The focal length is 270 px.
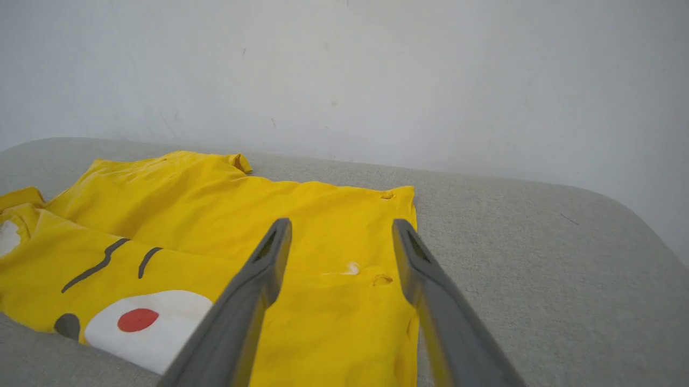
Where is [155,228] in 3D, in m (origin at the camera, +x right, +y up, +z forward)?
(-0.188, -0.014, 0.260)

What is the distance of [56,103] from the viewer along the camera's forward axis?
617 mm

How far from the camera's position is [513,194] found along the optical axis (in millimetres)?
327

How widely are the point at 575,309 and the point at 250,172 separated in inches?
14.96

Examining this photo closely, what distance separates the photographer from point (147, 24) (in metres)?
0.452

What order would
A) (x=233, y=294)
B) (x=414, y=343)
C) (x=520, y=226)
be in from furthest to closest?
(x=520, y=226), (x=414, y=343), (x=233, y=294)

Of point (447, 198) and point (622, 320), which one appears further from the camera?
point (447, 198)

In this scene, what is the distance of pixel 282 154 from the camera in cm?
55.4

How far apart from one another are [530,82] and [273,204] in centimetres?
39.9

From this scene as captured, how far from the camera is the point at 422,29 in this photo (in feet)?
1.213

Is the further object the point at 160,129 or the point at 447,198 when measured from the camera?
the point at 160,129

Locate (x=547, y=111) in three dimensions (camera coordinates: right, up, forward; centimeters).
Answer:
(30.4, 15.6, 39.3)

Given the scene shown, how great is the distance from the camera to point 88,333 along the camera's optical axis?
17.3cm

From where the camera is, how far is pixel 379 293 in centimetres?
19.8

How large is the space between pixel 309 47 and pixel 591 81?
413 millimetres

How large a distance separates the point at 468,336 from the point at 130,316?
0.219m

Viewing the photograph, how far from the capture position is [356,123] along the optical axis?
0.477 meters

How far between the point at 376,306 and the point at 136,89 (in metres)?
0.666

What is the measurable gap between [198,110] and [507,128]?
578mm

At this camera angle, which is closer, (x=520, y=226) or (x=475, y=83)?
(x=520, y=226)

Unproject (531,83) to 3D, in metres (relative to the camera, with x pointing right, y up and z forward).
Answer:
(0.269, 0.191, 0.377)

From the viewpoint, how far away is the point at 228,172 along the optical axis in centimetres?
31.9

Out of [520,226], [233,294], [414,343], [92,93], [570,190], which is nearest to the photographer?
[233,294]
